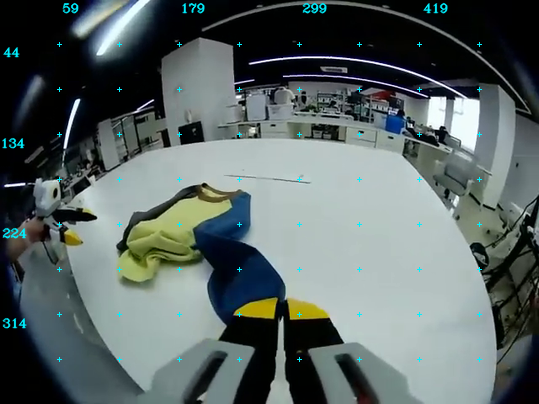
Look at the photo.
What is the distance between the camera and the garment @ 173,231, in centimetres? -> The garment @ 173,231 sits about 28.3 cm away.
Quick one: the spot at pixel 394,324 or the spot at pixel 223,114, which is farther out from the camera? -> Looks like the spot at pixel 223,114.
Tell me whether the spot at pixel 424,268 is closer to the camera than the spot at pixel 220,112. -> Yes.
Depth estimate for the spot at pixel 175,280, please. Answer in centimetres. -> Looks like 23.6 cm.
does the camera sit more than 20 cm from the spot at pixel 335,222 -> Yes.
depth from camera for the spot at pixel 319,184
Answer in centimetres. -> The spot at pixel 319,184 sits about 49.0 cm away.
